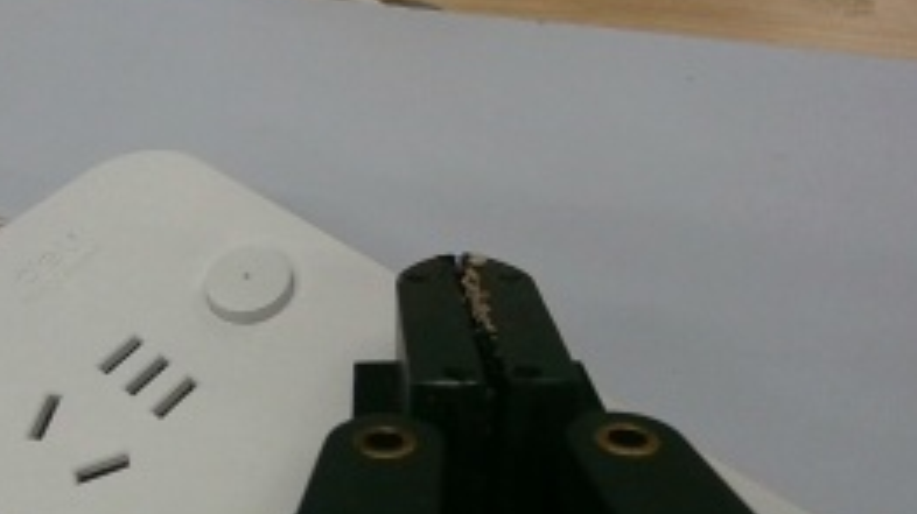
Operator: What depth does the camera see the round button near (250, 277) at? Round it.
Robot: Along the camera's viewing axis, the round button near (250, 277) is 5 inches out.
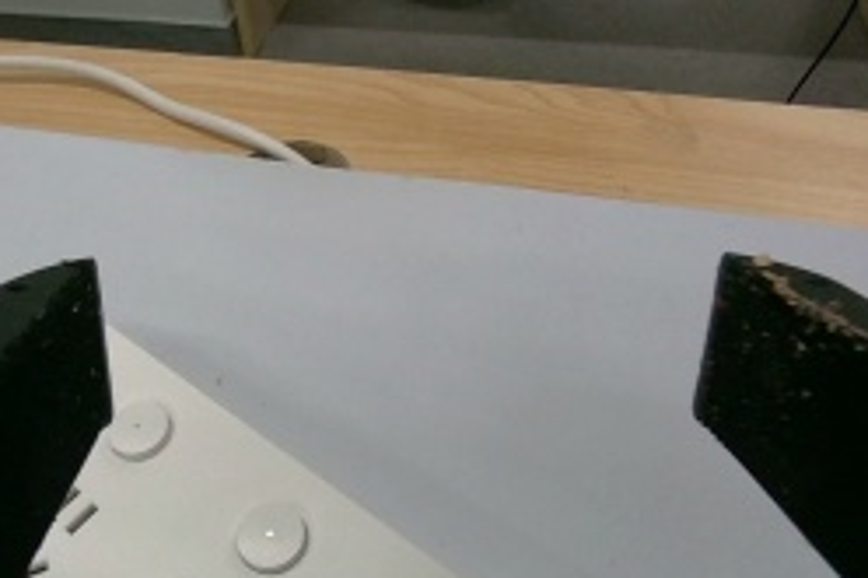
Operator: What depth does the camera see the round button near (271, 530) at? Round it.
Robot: Along the camera's viewing axis, the round button near (271, 530) is 6 inches out.
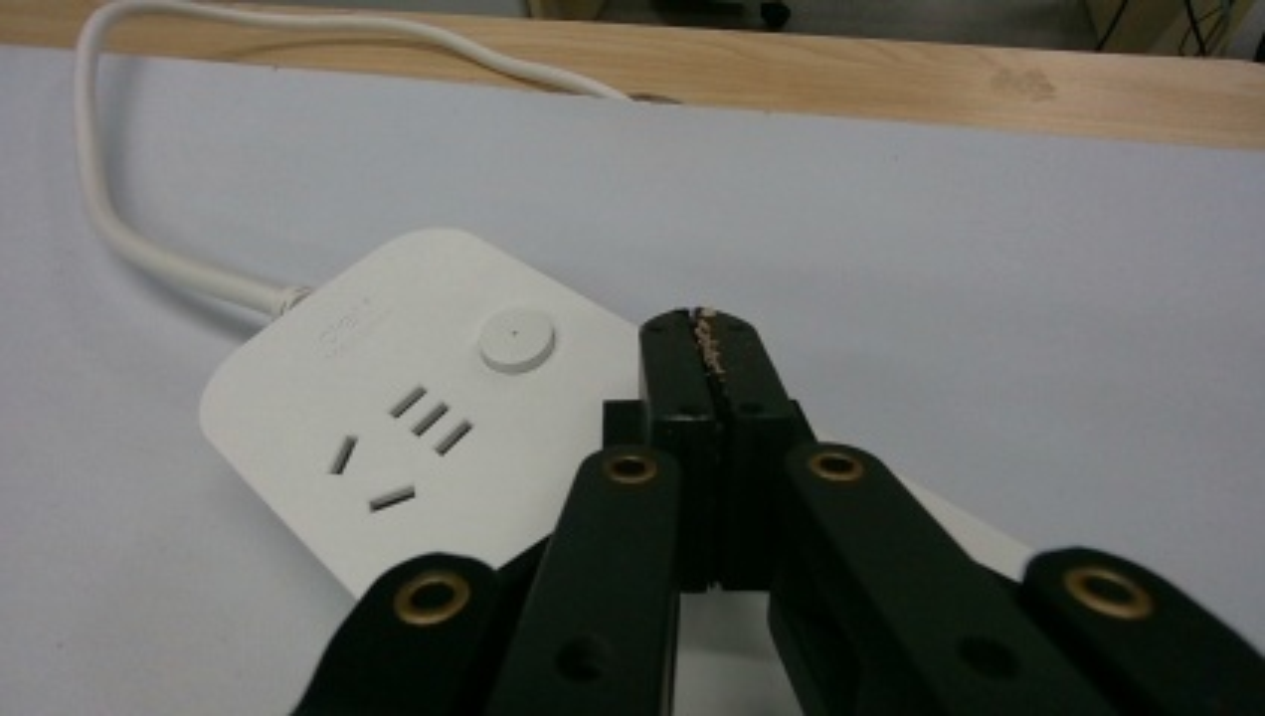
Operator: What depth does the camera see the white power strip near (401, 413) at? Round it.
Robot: Along the camera's viewing axis, the white power strip near (401, 413) is 5 inches out.
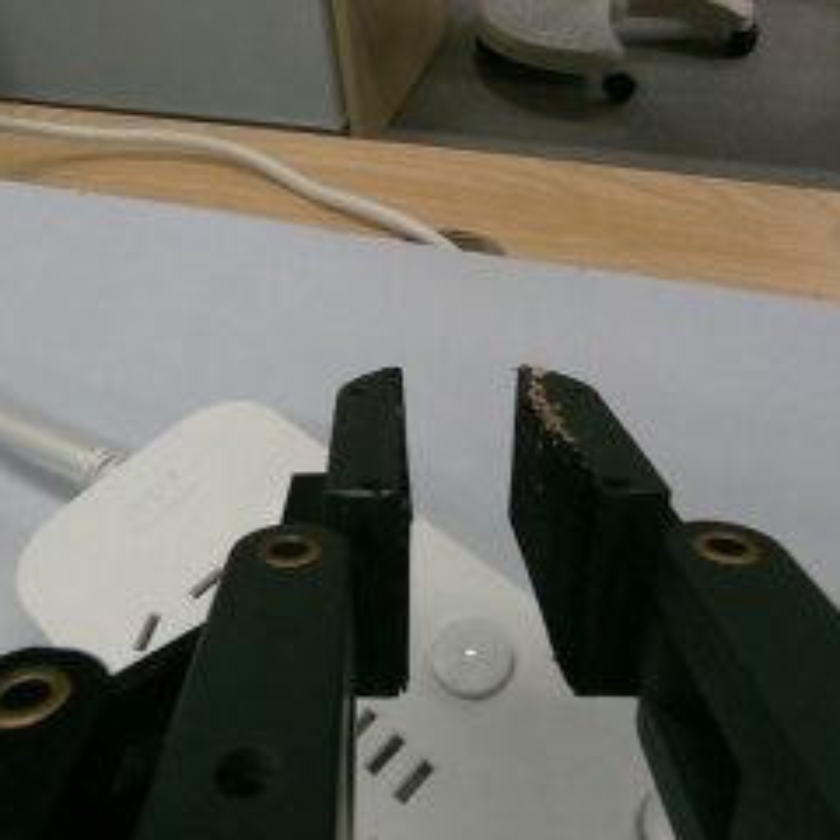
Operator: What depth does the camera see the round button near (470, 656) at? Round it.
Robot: Along the camera's viewing axis, the round button near (470, 656) is 5 inches out.
